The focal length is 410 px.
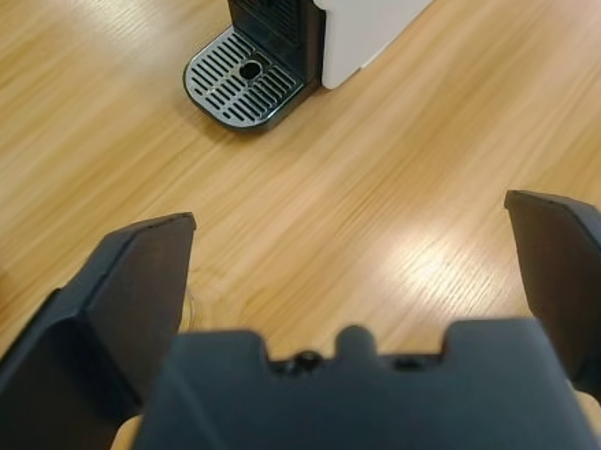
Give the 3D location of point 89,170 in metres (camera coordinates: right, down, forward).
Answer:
(-0.169, -0.044, 0.350)

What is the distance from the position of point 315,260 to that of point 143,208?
0.472 feet

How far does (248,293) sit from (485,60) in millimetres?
318

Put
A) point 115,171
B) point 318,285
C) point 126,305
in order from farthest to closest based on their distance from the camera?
point 115,171 → point 318,285 → point 126,305

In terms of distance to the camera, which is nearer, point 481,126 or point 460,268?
point 460,268

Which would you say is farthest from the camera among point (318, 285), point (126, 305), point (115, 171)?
point (115, 171)

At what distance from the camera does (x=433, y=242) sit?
0.336 m

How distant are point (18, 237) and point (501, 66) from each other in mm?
449

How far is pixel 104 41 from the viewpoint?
15.22 inches

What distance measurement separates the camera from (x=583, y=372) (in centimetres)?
7.8

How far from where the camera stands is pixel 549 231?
0.094m

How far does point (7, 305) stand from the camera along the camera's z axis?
1.041 ft

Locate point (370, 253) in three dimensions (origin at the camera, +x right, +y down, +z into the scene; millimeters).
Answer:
(58, 24, 333)

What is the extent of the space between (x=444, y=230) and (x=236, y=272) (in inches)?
7.00

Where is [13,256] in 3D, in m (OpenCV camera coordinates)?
(-0.216, 0.024, 0.328)

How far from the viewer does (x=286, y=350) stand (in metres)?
0.310

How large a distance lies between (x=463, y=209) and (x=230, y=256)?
20.2 cm

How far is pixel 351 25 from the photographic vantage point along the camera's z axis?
0.313 m

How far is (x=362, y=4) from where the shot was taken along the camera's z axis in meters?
0.304

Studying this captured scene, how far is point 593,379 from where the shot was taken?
7.8 cm

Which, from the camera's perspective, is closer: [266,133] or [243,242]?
[243,242]

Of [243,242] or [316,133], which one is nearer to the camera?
[243,242]

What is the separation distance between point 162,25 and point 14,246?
22.7cm
